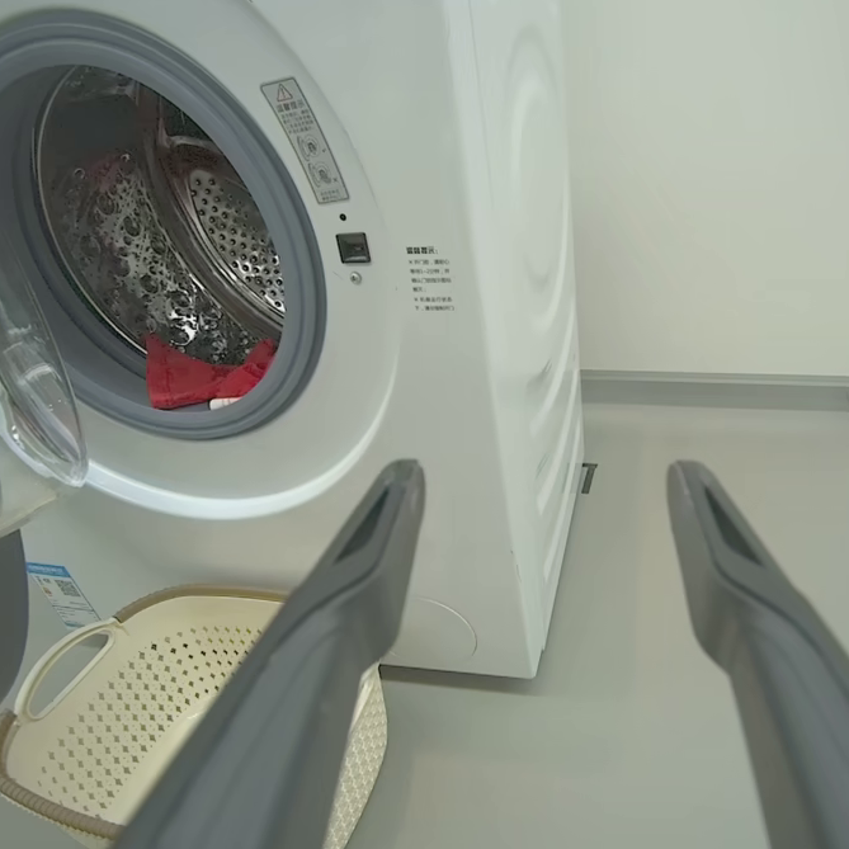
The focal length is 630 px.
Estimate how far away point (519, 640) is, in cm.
55.0
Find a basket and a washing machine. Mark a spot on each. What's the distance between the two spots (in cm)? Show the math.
Basket: at (79, 754), depth ~ 49.6 cm
Washing machine: at (253, 141), depth ~ 37.7 cm
Gap across the image ~ 47.9 cm
Depth gap = 49.6 - 37.7 = 11.9 cm
Straight-line distance = sqrt(gap across the image**2 + depth gap**2) = sqrt(47.9**2 + 11.9**2) = 49.4 cm
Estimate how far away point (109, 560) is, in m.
0.599
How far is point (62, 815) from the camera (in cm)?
38.1
